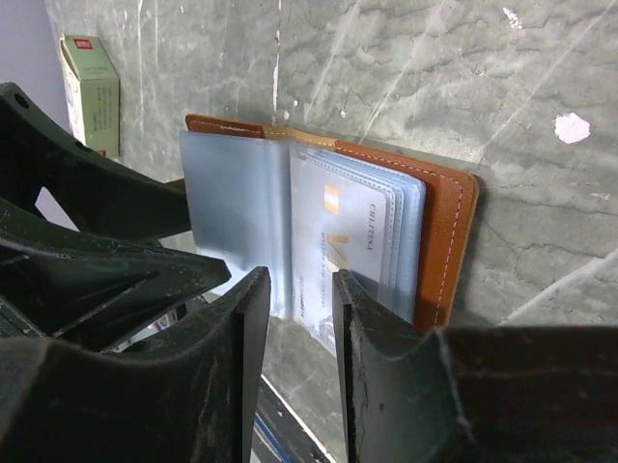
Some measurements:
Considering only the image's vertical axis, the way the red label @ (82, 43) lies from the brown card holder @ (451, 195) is up.
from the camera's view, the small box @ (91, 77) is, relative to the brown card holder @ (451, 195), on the left.
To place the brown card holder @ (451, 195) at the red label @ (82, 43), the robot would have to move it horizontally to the left in the image.
